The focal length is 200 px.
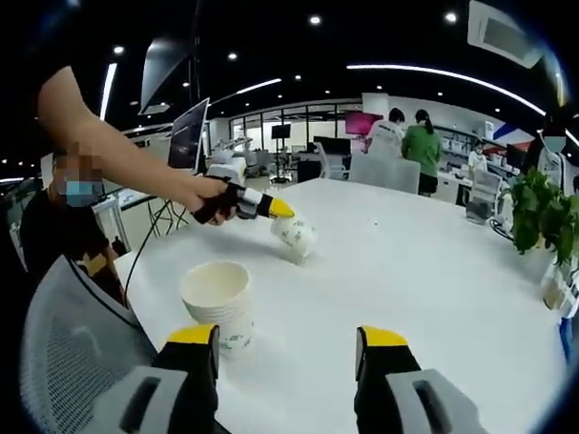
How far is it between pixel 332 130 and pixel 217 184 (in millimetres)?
5601

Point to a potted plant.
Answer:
(543,215)

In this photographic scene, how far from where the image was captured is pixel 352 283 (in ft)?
1.073

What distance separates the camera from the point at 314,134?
17.793ft

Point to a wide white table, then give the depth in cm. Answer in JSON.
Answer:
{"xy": [438, 272], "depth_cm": 33.0}

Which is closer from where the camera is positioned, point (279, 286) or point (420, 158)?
point (279, 286)

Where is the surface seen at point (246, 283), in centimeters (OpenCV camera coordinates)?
(-4.1, 6.4, 18.3)

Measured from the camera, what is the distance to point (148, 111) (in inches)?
148.36

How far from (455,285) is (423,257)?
117mm

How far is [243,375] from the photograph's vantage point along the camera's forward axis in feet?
0.562

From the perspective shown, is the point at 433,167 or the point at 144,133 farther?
the point at 144,133

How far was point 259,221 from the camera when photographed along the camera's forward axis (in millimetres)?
605

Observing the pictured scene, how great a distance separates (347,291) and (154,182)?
0.372 meters

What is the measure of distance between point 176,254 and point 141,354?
0.933ft

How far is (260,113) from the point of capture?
541.6cm

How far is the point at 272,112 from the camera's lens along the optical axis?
212.10 inches

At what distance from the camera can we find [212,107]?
5041 mm

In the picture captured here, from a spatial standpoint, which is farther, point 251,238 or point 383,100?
point 383,100

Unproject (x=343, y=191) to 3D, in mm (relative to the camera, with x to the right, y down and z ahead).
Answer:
(268, -129, 968)

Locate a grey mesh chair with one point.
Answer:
[71,358]
